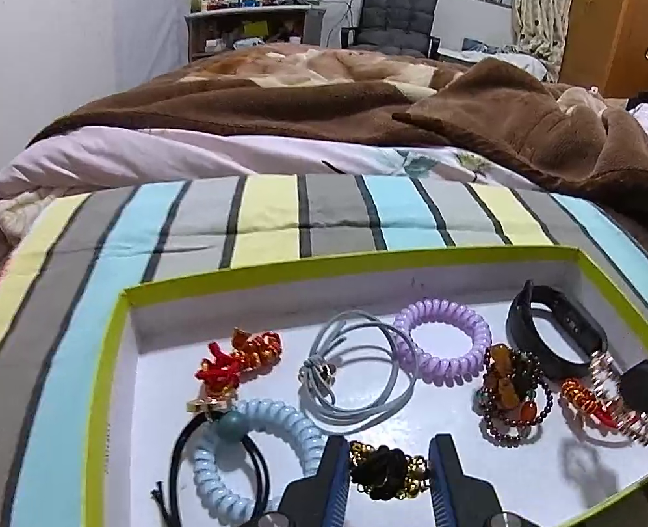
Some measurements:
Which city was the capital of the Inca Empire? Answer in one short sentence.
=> The capital of the Inca Empire was Cusco.
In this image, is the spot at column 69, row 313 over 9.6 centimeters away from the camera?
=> yes
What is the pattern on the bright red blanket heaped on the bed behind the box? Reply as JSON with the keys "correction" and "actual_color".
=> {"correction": "The blanket heaped on the bed is not bright red", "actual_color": "mostly brown"}
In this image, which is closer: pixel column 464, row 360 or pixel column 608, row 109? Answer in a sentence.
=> Comparing pixel column 464, row 360 with pixel column 608, row 109, the nearer to the camera is pixel column 464, row 360.
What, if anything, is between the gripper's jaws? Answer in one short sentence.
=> A black and gold beaded item is between the jaws.
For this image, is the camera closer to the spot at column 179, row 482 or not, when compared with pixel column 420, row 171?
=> yes
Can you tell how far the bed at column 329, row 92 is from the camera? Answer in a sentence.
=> From where the picture was taken, the bed at column 329, row 92 is about 67.6 centimeters away.
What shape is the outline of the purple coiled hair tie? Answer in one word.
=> Round
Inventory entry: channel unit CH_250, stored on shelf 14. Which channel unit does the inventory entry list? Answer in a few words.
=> Channel unit CH_250
